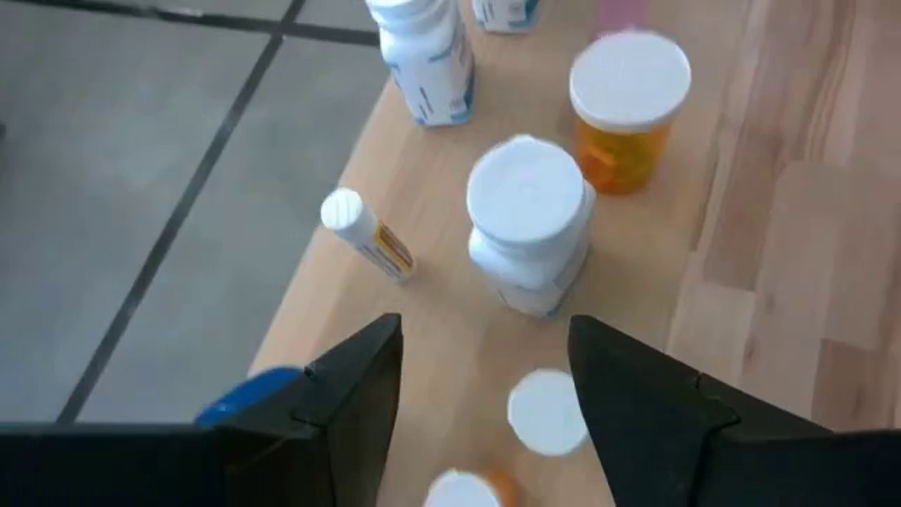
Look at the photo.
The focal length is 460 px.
How must the small white-capped bottle located at <348, 218> translate in the camera frame (left/right, up/down, forward/back) to arrive where the white blue-labelled bottle located at <427, 49> is?
A) left 0.029 meters; up 0.088 meters; forward 0.043 meters
B) right 0.029 meters; up 0.088 meters; forward 0.043 meters
C) left 0.029 meters; down 0.088 meters; forward 0.043 meters
D) right 0.029 meters; down 0.088 meters; forward 0.043 meters

B

Is the 0.037 meters finger gap too small to fit the small white-capped bottle located at <348, 218>?
A) No
B) Yes

A

